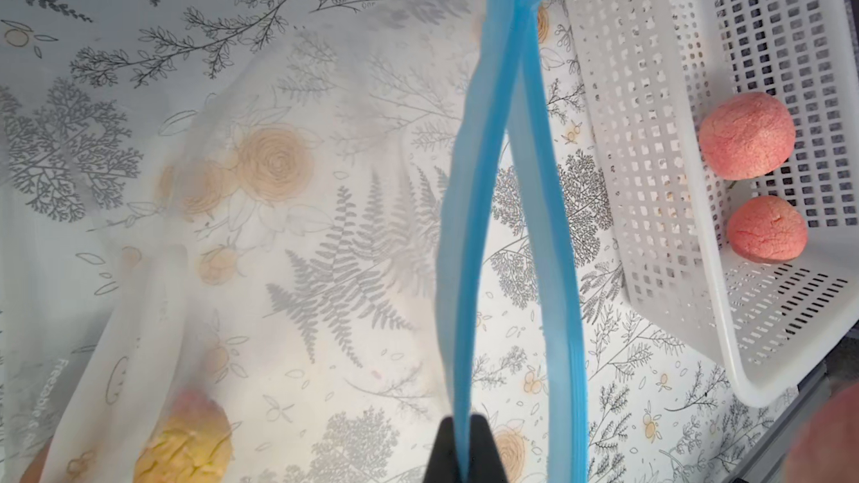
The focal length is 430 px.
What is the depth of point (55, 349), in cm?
18.8
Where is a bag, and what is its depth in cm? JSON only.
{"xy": [234, 452], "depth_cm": 21.8}
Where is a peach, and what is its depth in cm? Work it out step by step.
Location: (748, 125)
Edge pixels: (727, 100), (766, 172)
Size in pixels = sqrt((766 - 727)^2 + (172 - 100)^2) = 82 px
Real size ≈ 6.8 cm
Distance = focal length * real size / size in pixels = 430 * 6.8 / 82 = 35.7 cm
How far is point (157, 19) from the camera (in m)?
0.215
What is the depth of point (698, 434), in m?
0.404
